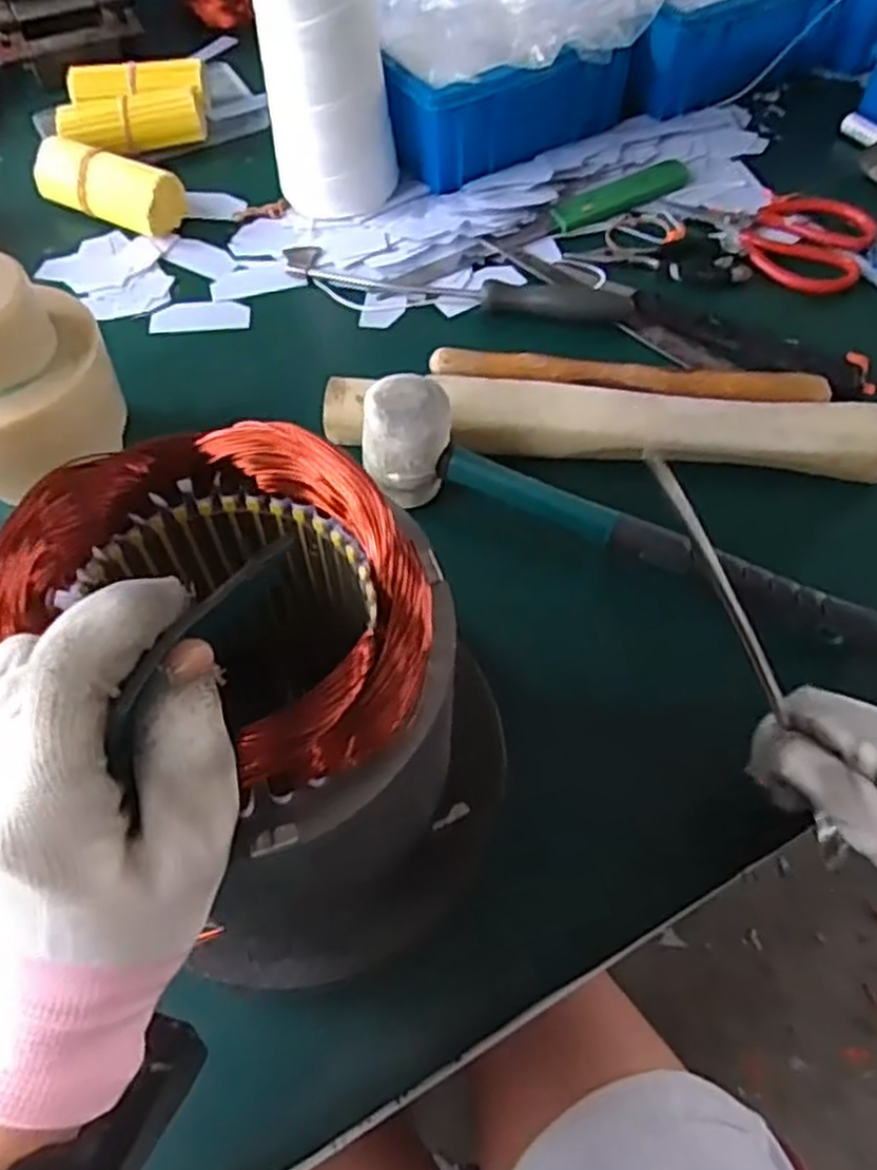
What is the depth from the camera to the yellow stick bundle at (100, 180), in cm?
60.8
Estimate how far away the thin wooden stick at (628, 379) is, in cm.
50.7
